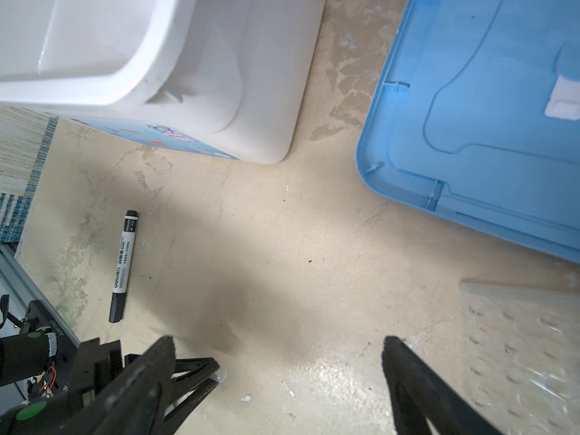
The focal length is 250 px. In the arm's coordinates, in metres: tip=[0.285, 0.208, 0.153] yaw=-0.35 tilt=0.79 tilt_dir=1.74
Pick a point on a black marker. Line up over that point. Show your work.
Black marker: at (124, 264)
Where the gripper would land: (345, 305)
Offset right in the picture ~ -0.296 m
Offset up in the picture ~ 0.036 m
Picture right, in the arm's axes = (cos(yaw), sin(yaw)) = (cos(-0.35), sin(-0.35)) = (0.939, -0.343)
Picture up, in the arm's axes = (-sin(yaw), cos(yaw)) = (0.343, 0.939)
Move = offset right * picture right + offset up * picture up = -0.296 * (0.939, -0.343) + 0.036 * (0.343, 0.939) = (-0.266, 0.135) m
New position = tip + move = (0.285, 0.208) + (-0.266, 0.135) = (0.019, 0.343) m
Length of the move = sqrt((-0.266)**2 + 0.135**2) = 0.298 m
Lined up already (within 0.02 m)? 0.298 >= 0.02, so no
